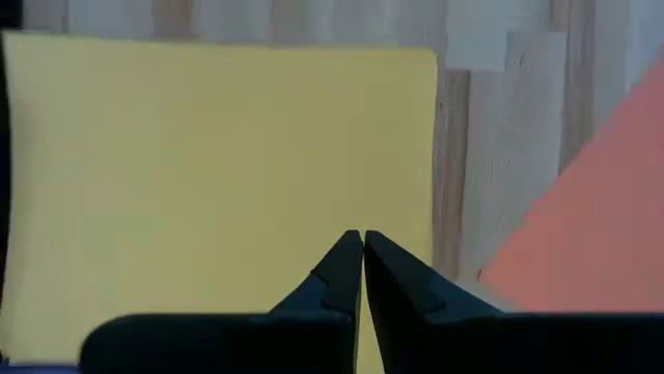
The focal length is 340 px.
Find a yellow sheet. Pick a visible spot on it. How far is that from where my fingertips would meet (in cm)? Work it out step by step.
Where the fingertips would meet: at (365, 248), depth: about 11.0 cm
Yellow sheet: at (209, 156), depth: about 25.8 cm
Ahead = object depth - fingertip depth = 25.8 - 11.0 = 14.8 cm
Right of the fingertips: about -10.7 cm
Down from the fingertips: about -4.5 cm
Total distance = sqrt(ahead^2 + right^2 + down^2) = sqrt(14.8^2 + (-10.7)^2 + (-4.5)^2) = 18.8 cm
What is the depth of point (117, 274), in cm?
25.9
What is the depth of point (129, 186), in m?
0.259
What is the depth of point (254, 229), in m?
0.256
